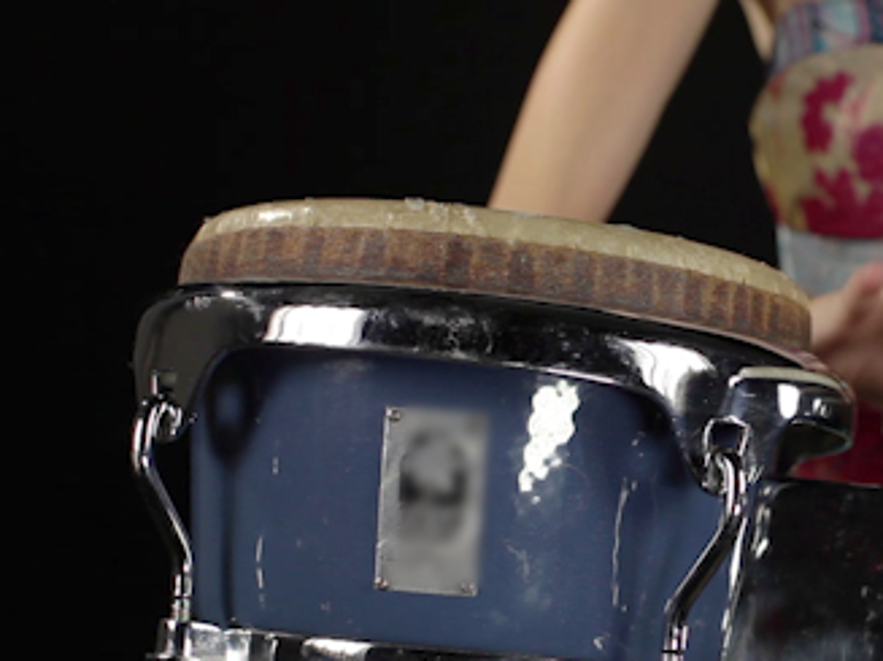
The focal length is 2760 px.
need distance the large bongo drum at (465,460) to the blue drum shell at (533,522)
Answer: 3.0cm
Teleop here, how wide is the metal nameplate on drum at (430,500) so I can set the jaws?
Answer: 3.3cm
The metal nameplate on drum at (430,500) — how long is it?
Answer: 5.9cm
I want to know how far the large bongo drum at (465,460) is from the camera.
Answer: 89.0cm
